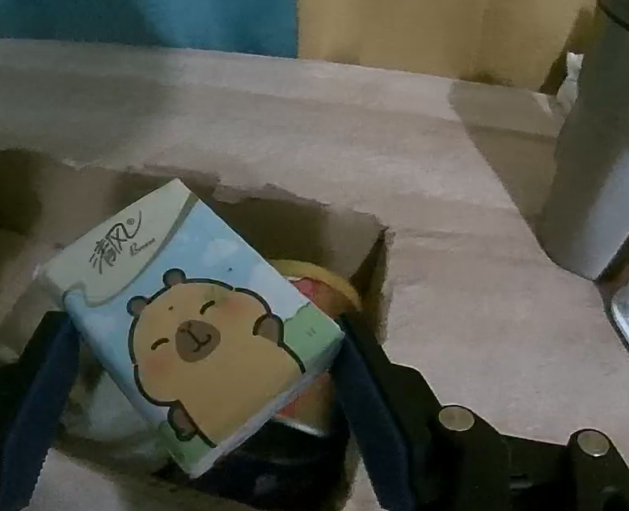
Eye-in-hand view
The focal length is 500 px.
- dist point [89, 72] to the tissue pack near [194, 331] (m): 0.394
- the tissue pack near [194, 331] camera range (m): 0.106
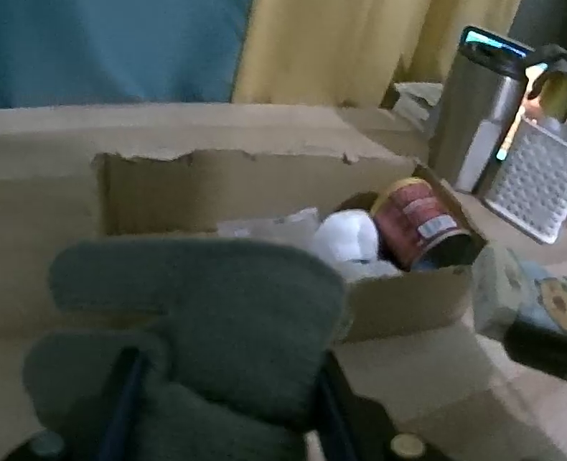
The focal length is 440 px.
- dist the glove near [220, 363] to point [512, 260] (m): 0.165
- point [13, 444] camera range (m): 0.173
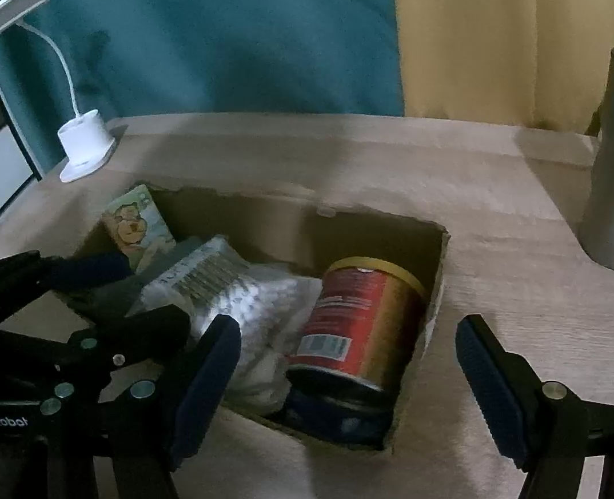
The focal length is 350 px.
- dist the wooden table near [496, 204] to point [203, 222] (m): 0.250
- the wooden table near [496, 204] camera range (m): 0.276
